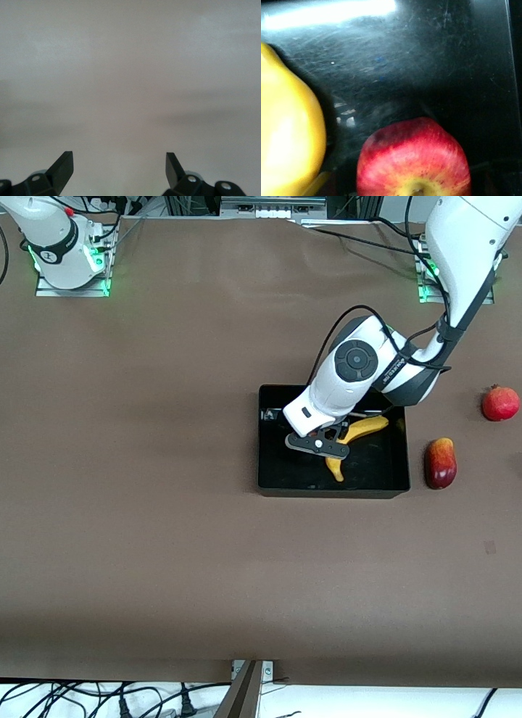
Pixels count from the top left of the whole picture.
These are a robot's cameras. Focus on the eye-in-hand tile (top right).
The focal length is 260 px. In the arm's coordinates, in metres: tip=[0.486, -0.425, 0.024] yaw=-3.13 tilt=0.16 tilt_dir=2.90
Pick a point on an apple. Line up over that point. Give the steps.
Apple: at (414, 178)
Spot straight below the gripper: (412, 176)
Offset right in the picture ≈ -0.001 m
Offset up in the picture ≈ 0.016 m
Picture right, in the arm's axes = (cos(yaw), sin(yaw)) = (cos(-3.13), sin(-3.13)) = (-1.000, -0.012)
Picture up, in the arm's axes = (-sin(yaw), cos(yaw)) = (0.012, -1.000)
Move = offset right × picture right + offset up × picture up = -0.001 × (-1.000, -0.012) + 0.016 × (0.012, -1.000) = (0.001, -0.016) m
Goal = tip + move = (0.486, -0.425) + (0.001, -0.016) = (0.487, -0.441) m
Distance to move = √(0.001² + (-0.016)²) = 0.016 m
Lined up already (within 0.02 m)? 0.016 < 0.02, so yes
